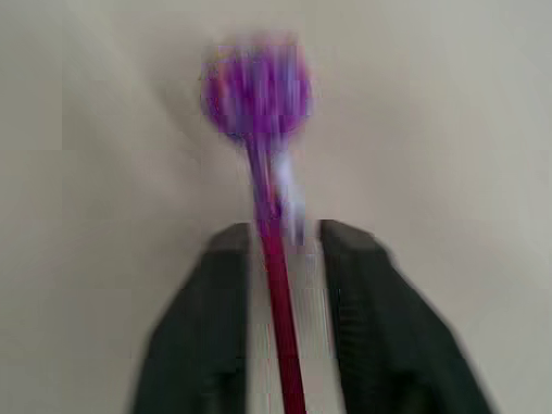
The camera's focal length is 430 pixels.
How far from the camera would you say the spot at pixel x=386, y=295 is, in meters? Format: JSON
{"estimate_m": 0.070}
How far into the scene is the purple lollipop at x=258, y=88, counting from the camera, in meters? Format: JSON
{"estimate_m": 0.099}
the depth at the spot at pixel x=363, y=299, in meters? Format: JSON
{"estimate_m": 0.071}
